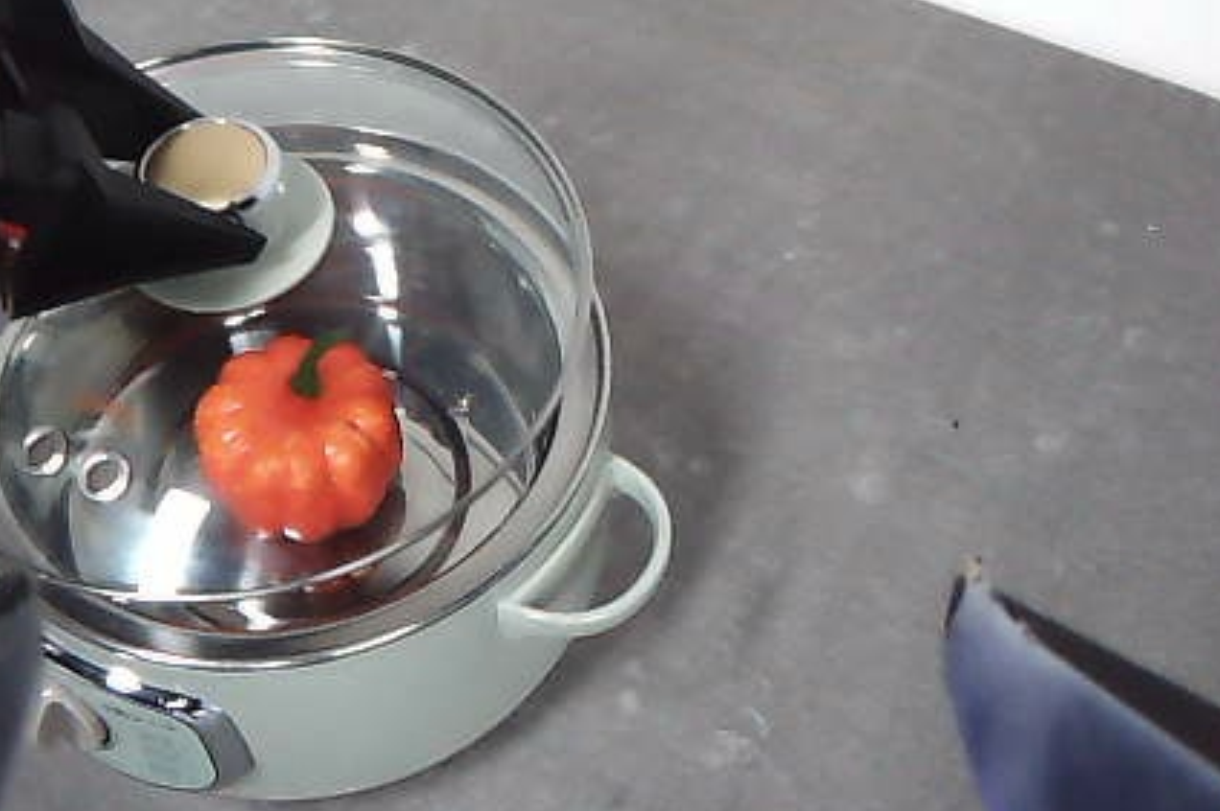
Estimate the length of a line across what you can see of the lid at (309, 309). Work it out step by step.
Physical size ≈ 23.3 cm
Edges: (16, 556), (524, 129)
Size in the image = √((524 - 16)² + (556 - 129)²) = 664 px
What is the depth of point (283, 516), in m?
0.483
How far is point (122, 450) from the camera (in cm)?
54.2
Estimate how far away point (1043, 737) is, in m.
0.111
